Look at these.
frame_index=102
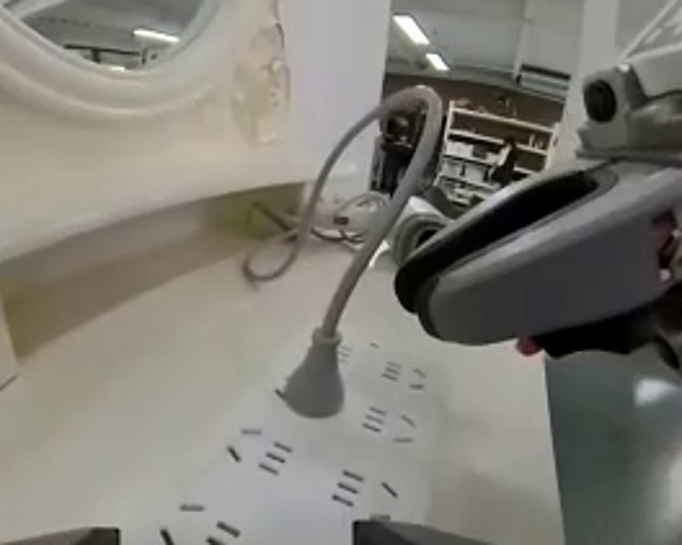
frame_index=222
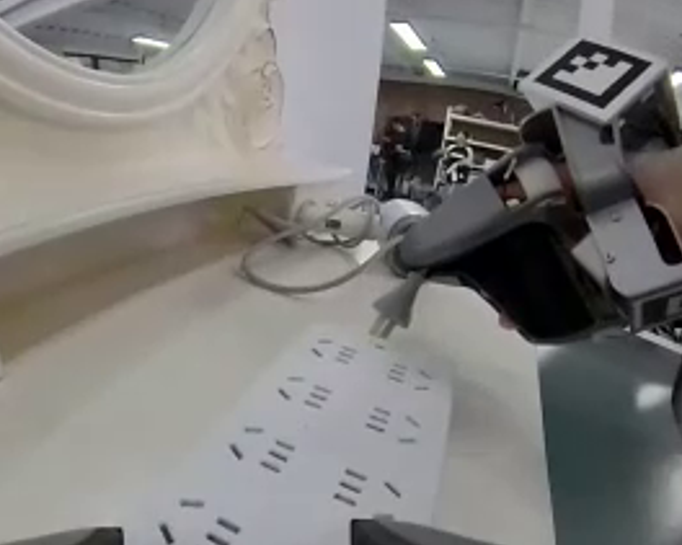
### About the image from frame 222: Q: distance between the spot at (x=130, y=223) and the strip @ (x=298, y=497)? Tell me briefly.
About 34.5 centimeters, straight-line.

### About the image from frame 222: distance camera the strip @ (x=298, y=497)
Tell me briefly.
I'd say 11.5 centimeters.

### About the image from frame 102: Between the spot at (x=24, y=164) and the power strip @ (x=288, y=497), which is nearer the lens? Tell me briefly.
The power strip @ (x=288, y=497).

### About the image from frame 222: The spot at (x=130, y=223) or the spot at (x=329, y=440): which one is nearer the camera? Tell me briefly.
Going with the spot at (x=329, y=440).

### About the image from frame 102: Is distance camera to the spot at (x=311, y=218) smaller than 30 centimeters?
no

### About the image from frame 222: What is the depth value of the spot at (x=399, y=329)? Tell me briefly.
Looks like 32.6 centimeters.

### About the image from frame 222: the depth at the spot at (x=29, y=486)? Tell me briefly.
Around 10.9 centimeters.

